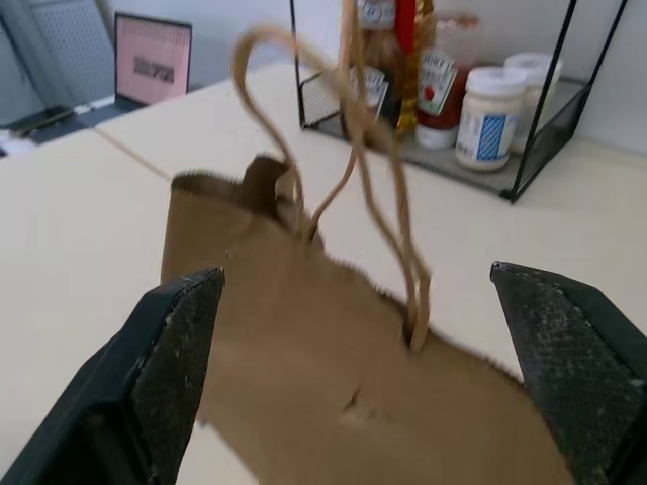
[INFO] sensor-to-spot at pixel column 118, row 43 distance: 1043mm
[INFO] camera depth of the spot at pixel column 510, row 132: 422mm
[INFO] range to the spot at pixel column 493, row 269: 104mm
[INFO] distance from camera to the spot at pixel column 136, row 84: 1024mm
